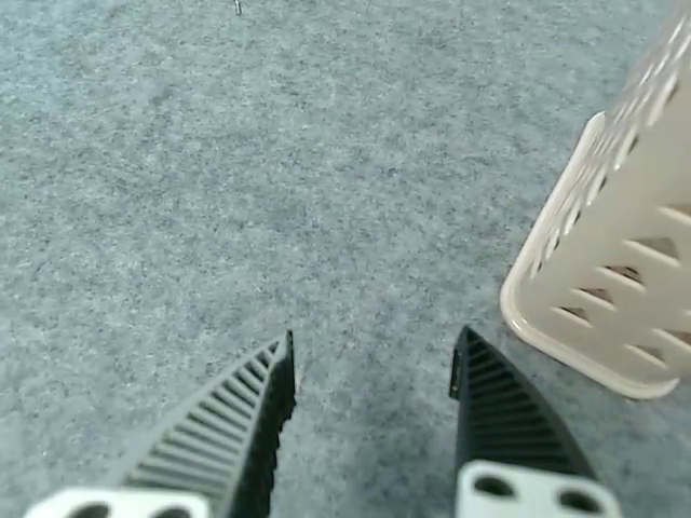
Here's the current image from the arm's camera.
Can you tell me which is farther away, the spot at (177,55) or the spot at (178,271)?
the spot at (177,55)
how far away is the spot at (141,329) from the camera in this shot
5.9 in
Measure the straight-line distance from the spot at (38,124) to the spot at (178,271).
3.0 in
depth of the spot at (242,298)
6.1 in
quick q: the spot at (107,276) under 11 in from the cam? Write 1 for yes and 0 for no.
1
In terms of depth, which comes first from the camera: the spot at (167,479) or the spot at (38,124)?
the spot at (167,479)
I'm wondering how far the spot at (167,479) is from the spot at (242,298).
3.2 in
